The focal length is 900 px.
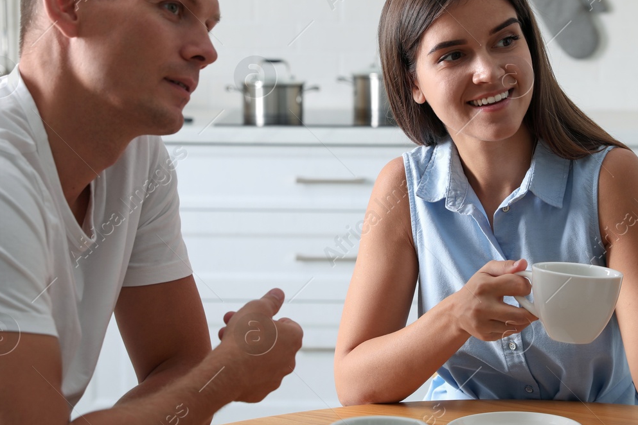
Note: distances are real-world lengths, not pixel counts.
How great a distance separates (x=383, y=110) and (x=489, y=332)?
1754 millimetres

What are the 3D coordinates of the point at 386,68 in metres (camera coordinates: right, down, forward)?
(0.12, -0.25, 1.59)

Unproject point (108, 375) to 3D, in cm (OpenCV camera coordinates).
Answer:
(-63, 49, 276)

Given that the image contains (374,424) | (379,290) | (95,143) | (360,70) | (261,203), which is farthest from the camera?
(360,70)

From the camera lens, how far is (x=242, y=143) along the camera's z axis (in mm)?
2670

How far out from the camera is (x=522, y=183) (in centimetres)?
142

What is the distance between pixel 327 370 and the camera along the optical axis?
2.73m

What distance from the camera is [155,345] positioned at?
4.13ft

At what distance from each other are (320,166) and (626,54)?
131cm

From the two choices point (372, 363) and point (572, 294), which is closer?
point (572, 294)

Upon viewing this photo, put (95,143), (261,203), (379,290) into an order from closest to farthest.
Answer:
(95,143) < (379,290) < (261,203)

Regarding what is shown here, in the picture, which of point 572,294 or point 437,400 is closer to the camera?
point 572,294

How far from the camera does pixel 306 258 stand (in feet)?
8.88

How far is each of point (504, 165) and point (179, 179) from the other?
1391 millimetres

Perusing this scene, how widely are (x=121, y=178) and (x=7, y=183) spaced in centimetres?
30

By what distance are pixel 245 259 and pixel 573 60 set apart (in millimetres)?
1421

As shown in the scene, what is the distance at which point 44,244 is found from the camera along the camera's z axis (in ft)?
3.15

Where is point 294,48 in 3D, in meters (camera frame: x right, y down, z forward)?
(-0.09, -0.60, 3.34)

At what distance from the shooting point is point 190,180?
8.87 feet

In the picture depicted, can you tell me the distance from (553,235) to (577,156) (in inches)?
5.4

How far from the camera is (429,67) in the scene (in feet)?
4.80

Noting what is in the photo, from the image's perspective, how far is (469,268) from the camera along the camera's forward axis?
1.42 m

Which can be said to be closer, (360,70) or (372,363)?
(372,363)
